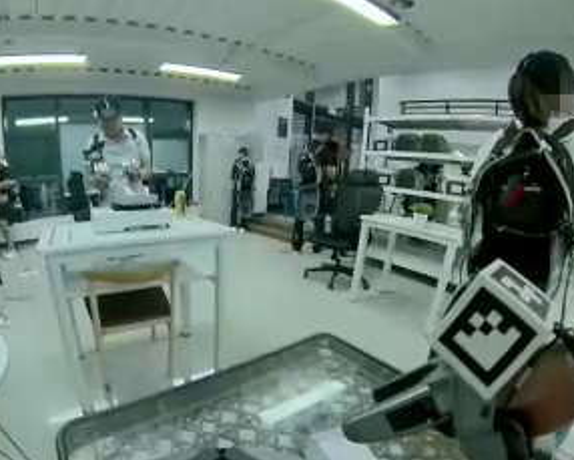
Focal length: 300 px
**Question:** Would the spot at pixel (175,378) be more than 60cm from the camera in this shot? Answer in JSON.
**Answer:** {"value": true}

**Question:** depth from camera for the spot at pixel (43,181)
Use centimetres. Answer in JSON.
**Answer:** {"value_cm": 370.3}

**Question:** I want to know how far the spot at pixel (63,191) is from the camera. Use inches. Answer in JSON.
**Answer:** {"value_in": 154.4}

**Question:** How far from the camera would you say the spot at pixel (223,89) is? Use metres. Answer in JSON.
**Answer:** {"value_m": 5.290}

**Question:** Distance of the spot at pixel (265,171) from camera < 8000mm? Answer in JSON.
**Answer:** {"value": true}

